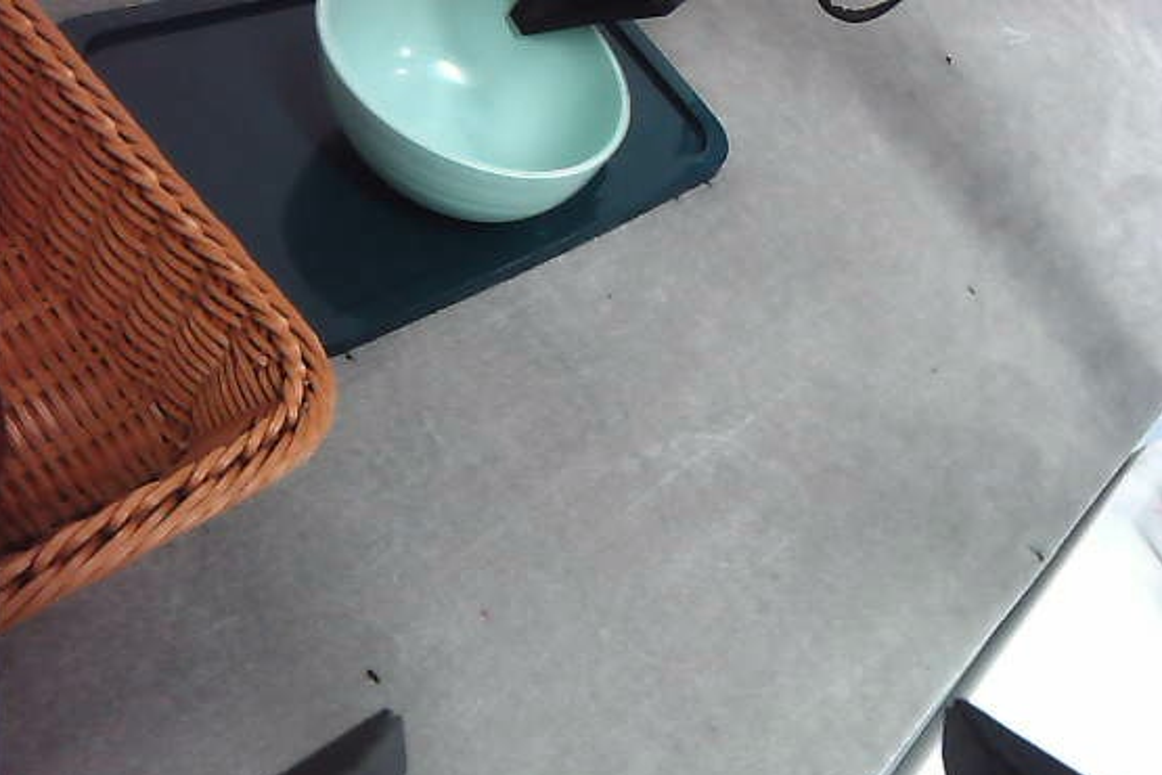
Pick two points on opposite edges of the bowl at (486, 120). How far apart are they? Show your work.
Physical span ≈ 11.6 cm
Opposite edges: (336, 111), (629, 111)
Apparent span = 629 - 336 = 293 px
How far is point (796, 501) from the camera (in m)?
0.42
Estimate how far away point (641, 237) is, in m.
0.45
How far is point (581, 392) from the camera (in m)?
0.40
